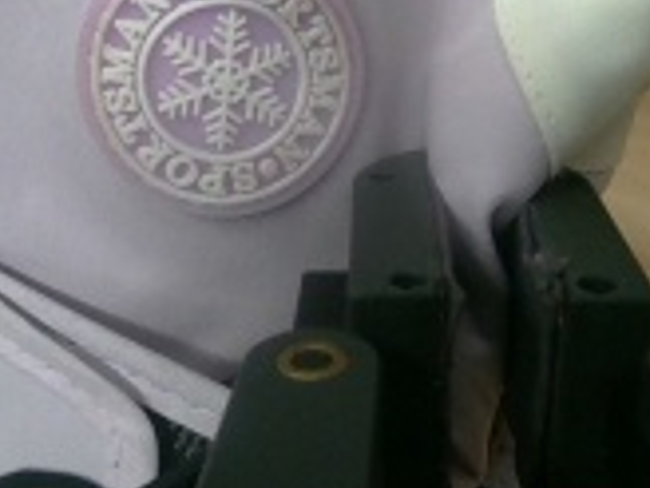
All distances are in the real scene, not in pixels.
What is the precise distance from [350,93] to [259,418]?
41 mm

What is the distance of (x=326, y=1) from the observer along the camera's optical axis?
0.091m

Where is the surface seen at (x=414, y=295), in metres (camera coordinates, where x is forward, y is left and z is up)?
(0.076, -0.008, -0.004)

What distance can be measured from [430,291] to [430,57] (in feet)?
0.100

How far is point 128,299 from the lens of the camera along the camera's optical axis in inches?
3.91

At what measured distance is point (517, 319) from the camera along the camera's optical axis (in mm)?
90

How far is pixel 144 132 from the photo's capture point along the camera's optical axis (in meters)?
0.094

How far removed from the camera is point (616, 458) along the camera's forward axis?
0.079m

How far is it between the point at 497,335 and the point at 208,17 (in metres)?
0.046

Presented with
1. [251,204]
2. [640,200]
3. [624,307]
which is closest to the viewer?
[624,307]

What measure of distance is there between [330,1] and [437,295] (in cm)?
3.5

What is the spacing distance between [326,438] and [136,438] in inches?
1.25

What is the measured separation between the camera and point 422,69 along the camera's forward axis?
0.095 m

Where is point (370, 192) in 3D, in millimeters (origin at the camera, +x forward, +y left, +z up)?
(93, -5, 6)

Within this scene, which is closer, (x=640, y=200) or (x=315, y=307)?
(x=315, y=307)

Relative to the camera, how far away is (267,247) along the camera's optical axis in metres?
0.098

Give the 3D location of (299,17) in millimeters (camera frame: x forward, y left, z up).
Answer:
(91, 3, 24)

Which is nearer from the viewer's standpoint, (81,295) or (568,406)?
(568,406)

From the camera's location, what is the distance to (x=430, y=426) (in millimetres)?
80

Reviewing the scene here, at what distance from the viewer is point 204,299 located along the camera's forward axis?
0.099 meters

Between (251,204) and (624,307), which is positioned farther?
(251,204)

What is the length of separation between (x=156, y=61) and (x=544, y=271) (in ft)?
0.150

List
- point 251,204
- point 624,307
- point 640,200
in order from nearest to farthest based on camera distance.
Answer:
point 624,307 → point 251,204 → point 640,200
